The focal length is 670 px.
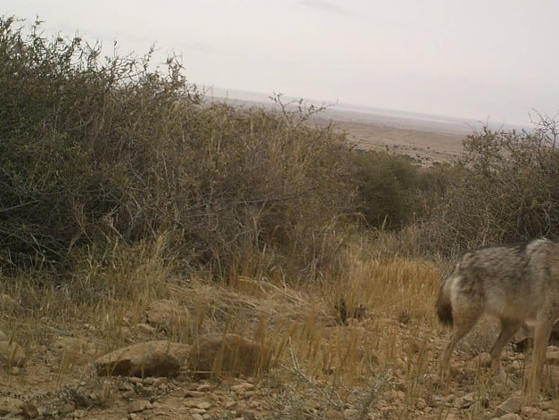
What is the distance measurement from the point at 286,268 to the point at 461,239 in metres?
4.05

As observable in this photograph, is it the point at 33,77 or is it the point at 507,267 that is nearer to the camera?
the point at 507,267

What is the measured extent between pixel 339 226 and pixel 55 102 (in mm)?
4846

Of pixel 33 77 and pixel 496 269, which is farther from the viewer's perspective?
pixel 33 77

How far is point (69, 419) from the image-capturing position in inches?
169

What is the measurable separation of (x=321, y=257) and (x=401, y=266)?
3.72 ft

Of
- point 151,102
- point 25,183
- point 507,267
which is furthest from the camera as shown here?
point 151,102

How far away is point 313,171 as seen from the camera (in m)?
10.0

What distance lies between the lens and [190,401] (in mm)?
4689

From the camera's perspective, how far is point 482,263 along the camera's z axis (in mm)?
6232

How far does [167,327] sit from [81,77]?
3877 millimetres

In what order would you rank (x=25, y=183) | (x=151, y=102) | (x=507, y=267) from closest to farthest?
(x=507, y=267) < (x=25, y=183) < (x=151, y=102)

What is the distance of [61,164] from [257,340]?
348 centimetres

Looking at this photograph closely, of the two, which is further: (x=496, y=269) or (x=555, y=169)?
(x=555, y=169)

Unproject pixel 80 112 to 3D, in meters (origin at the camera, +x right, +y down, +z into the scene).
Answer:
(-2.43, -1.20, 8.39)

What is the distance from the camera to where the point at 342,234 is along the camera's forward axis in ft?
33.6

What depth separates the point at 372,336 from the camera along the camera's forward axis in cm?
637

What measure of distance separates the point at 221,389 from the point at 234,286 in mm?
2885

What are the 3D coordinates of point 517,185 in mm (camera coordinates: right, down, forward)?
(3919, -408, 10721)

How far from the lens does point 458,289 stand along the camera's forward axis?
20.5 ft

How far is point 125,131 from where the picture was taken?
8.51 meters

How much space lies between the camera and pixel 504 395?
17.1 feet

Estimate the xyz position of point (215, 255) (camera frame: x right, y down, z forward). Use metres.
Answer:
(-0.77, 0.55, 8.24)
